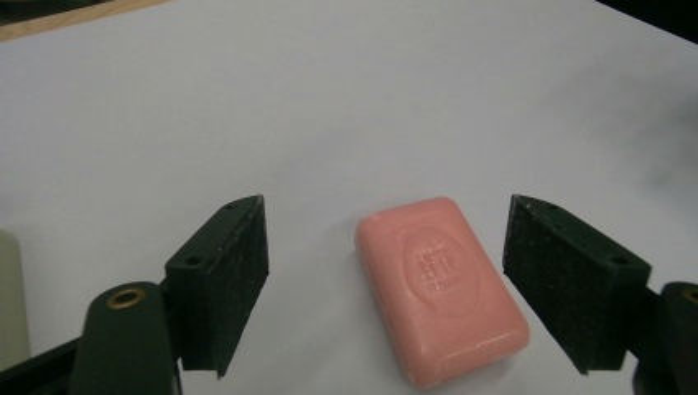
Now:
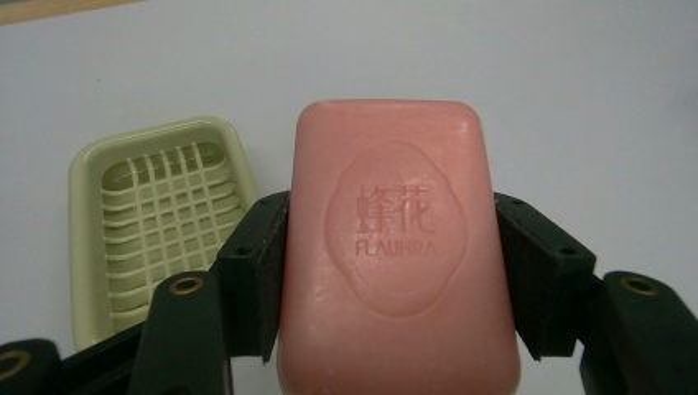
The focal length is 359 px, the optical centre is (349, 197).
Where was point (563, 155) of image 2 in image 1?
[423, 176]
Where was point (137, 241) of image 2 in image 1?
out of view
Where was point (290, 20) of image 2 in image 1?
[116, 63]
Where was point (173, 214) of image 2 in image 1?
out of view
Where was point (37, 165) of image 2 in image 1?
out of view
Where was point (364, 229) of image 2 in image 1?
moved
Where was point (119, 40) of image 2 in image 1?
out of view
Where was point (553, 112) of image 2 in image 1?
[414, 128]
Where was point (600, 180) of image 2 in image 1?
[464, 199]
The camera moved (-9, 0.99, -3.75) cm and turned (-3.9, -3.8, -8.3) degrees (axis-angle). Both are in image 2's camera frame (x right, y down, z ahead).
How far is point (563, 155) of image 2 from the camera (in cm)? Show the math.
Match in image 1: (423, 176)
Lens distortion: small
Corrected for the turn = (423, 176) rotated by (3.9, 3.8, 8.3) degrees = (453, 164)
Disparity in x = 453 − 563 = -110 px
Pixels from centre = 453 − 349 = 104 px
Depth = (focal length × move right − pixels from centre × move ahead) ÷ disparity = (359 × (-9) − 104 × (-3.75)) ÷ (-110) = (-3231 − (-390)) ÷ (-110) = -2841 ÷ (-110) = 25.8 cm
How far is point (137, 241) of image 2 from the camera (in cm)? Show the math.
Match in image 1: out of view, so can't triangulate
Depth by eye ≈ 18.0 cm
